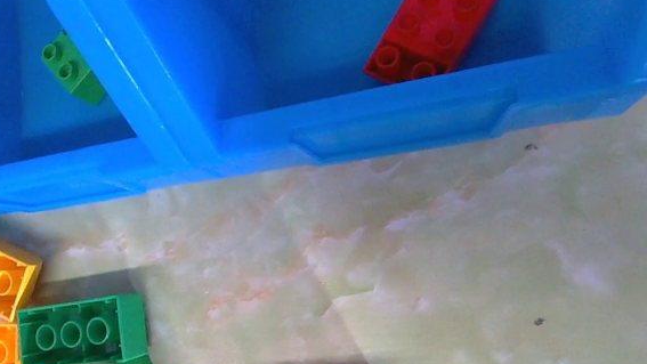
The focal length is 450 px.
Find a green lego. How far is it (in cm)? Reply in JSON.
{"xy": [62, 57], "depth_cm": 23.4}
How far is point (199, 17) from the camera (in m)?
0.161
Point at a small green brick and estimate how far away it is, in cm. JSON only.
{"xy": [97, 331], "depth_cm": 21.9}
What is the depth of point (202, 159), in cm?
16.7
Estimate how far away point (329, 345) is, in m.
0.203
